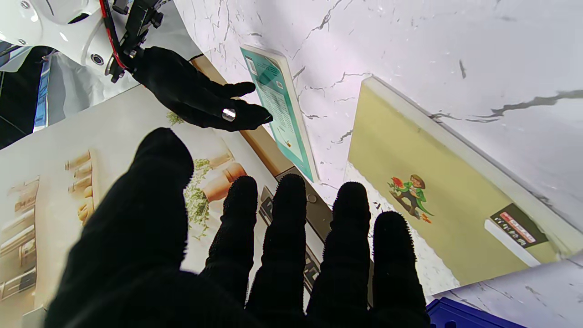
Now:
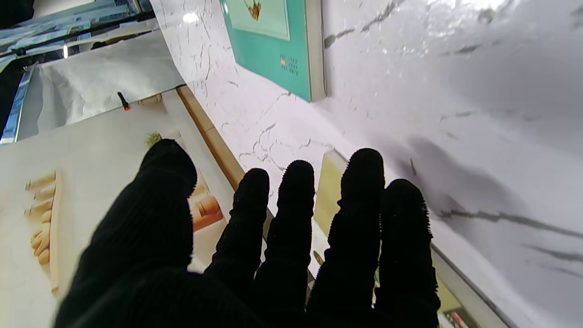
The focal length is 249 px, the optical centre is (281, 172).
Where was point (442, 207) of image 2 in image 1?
[493, 106]
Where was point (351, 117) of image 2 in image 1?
[393, 32]
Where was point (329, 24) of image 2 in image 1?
out of view
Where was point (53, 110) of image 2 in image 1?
[76, 96]
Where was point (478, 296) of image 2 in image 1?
[530, 193]
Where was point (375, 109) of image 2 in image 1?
[421, 13]
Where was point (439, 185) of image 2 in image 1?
[493, 80]
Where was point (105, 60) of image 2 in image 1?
hidden
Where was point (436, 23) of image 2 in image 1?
out of view
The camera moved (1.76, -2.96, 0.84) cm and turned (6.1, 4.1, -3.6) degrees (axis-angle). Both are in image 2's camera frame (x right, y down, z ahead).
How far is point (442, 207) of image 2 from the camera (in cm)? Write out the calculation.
Match in image 1: (493, 106)
Lens distortion: small
Without the rotation = (493, 106) rotated by (-6.1, -4.1, 3.6) degrees = (463, 148)
Parallax in y = 148 - 207 = -59 px
Pixels from centre = 148 - 172 = -24 px
Depth = (focal length * move down - pixels from centre * move ahead) / parallax = (249 * (-2.96) - (-24) * 0.84) / (-59) = (-737.04 - (-20.16)) / (-59) = -716.88 / (-59) = 12.2 cm
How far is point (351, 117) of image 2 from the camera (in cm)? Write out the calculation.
Match in image 1: (393, 32)
Lens distortion: small
Without the rotation = (393, 32) rotated by (-6.1, -4.1, 3.6) degrees = (374, 74)
Parallax in y = 74 - 117 = -43 px
Pixels from centre = 74 - 172 = -98 px
Depth = (focal length * move down - pixels from centre * move ahead) / parallax = (249 * (-2.96) - (-98) * 0.84) / (-43) = (-737.04 - (-82.32)) / (-43) = -654.72 / (-43) = 15.2 cm
